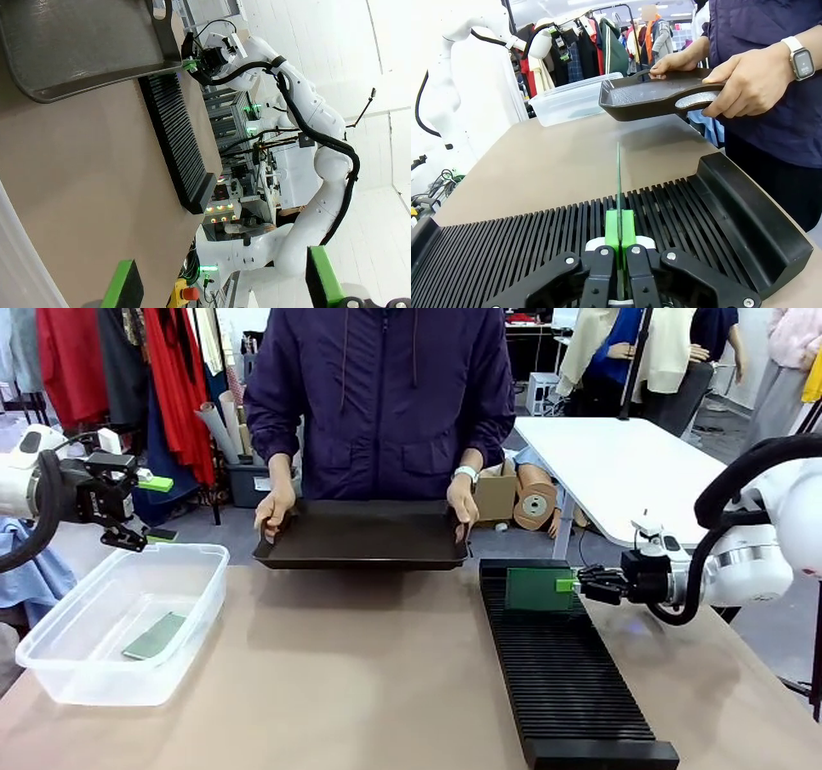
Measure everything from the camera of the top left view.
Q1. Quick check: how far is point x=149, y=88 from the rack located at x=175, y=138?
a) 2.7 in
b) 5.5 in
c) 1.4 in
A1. b

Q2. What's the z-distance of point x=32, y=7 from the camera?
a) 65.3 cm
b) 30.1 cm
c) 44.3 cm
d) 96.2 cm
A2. b

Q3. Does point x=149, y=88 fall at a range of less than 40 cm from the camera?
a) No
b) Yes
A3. a

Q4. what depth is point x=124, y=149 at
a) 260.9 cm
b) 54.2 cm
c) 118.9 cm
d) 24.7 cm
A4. b

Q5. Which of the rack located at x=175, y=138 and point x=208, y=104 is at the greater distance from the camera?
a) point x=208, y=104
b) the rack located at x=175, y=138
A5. a

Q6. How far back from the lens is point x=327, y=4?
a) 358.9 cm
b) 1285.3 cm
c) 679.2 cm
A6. a

